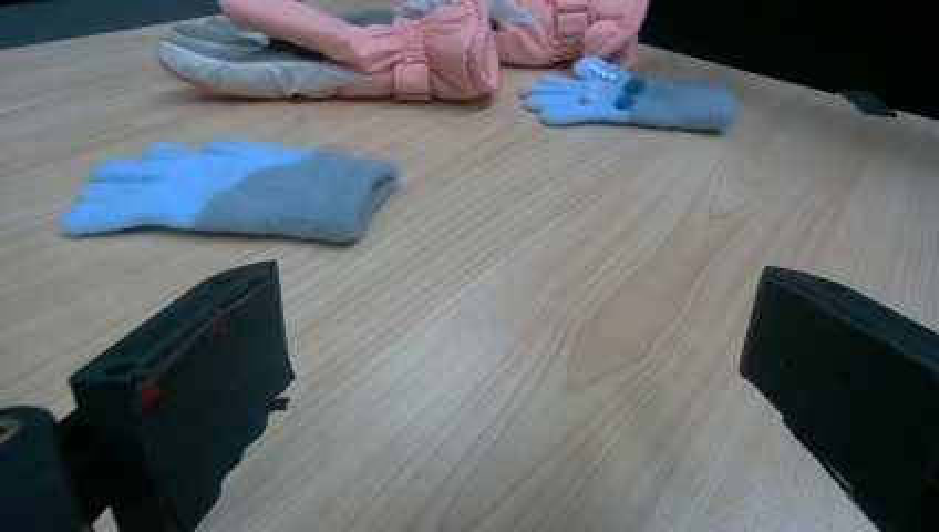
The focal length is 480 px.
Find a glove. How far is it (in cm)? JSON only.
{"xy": [242, 187], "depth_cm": 20.6}
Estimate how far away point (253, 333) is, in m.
0.080
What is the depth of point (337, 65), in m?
0.294
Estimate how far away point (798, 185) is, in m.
0.258
